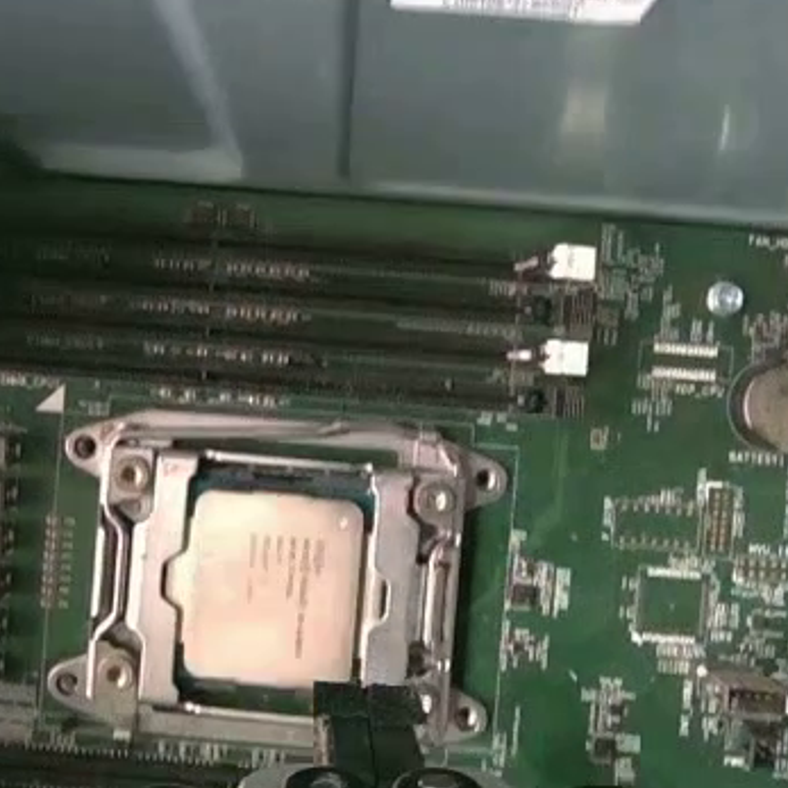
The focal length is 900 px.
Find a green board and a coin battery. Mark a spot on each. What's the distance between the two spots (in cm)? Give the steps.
Green board: at (677, 598), depth ~ 21.1 cm
Coin battery: at (782, 405), depth ~ 20.5 cm
Offset across the image ~ 5.1 cm
Depth offset = 21.1 - 20.5 = 0.6 cm
Distance = sqrt(offset across the image**2 + depth offset**2) = sqrt(5.1**2 + 0.6**2) = 5.1 cm
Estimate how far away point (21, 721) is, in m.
0.215
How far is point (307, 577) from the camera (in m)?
0.205
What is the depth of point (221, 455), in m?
0.208
